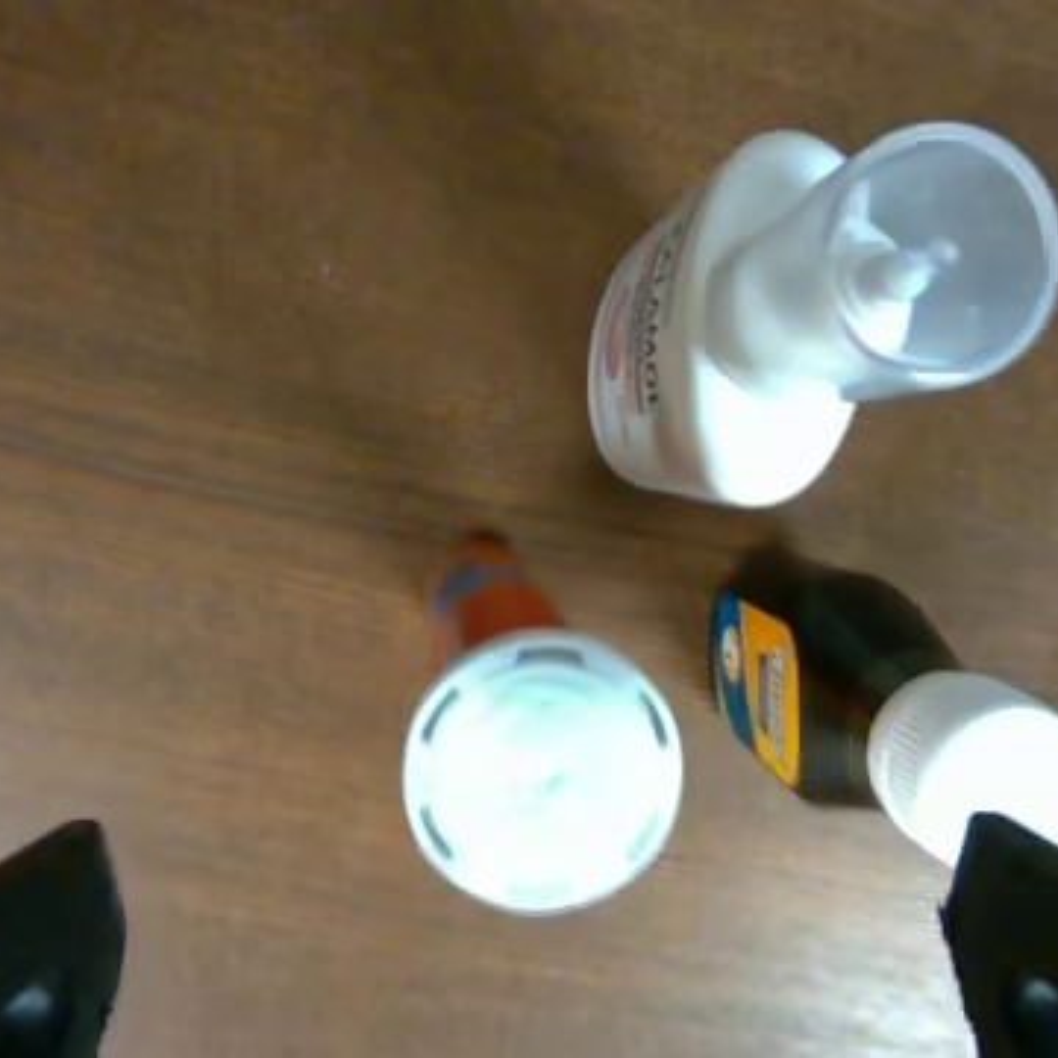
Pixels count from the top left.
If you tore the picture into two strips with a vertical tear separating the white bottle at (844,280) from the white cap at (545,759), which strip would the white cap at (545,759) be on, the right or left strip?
Left
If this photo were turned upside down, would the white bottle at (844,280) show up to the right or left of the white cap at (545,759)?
Left
